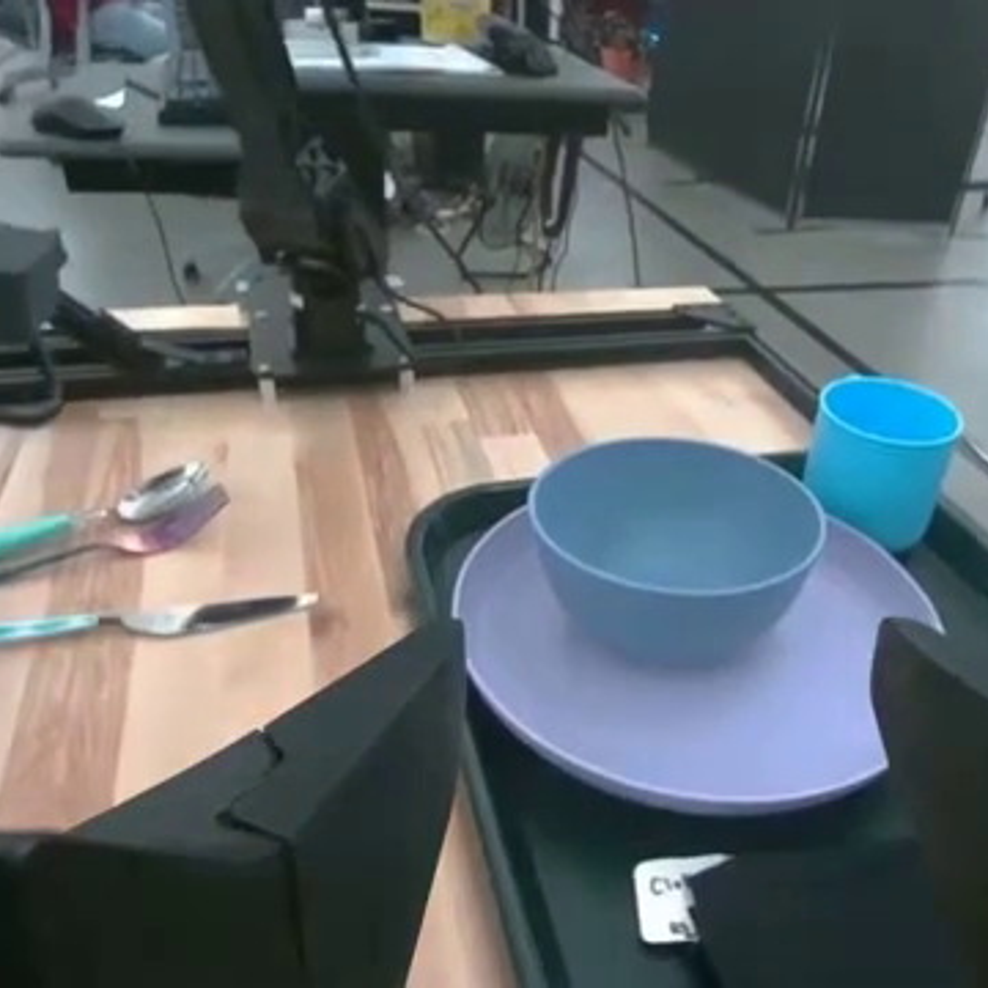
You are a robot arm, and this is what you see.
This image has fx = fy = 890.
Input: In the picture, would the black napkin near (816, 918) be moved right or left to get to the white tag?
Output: Left
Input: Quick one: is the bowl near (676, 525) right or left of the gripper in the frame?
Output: Right
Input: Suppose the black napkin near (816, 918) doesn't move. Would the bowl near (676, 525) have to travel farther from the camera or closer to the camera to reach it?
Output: Closer
